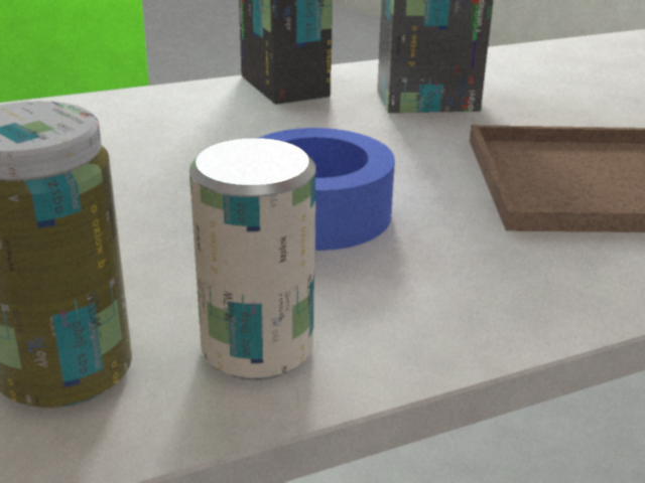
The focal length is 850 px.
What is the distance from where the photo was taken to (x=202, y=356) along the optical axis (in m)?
0.501

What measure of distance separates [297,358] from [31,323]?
14.4 cm

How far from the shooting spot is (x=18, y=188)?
1.290ft

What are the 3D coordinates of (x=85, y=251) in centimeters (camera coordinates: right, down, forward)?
(-11.6, 0.5, 42.1)

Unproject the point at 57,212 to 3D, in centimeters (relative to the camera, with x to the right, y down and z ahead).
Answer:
(-12.3, -1.3, 40.3)

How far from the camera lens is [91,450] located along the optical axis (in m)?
0.433

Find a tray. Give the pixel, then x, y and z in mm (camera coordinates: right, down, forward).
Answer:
(620, 180), at (252, -52, 717)

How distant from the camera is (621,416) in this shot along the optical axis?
1.404 m

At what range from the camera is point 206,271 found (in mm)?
456

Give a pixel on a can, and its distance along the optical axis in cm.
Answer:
(254, 256), 43.9 cm

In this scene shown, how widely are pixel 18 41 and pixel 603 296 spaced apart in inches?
55.48

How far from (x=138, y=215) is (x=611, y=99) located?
53.0 cm

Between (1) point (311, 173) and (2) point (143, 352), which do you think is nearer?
(1) point (311, 173)

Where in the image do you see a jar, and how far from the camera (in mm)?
[42,250], 408 mm

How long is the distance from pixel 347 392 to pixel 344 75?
551mm

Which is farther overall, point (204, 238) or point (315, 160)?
point (315, 160)

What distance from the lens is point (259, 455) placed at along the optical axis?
43.6cm

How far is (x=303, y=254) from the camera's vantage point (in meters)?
0.455

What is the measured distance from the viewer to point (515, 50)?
1.053m
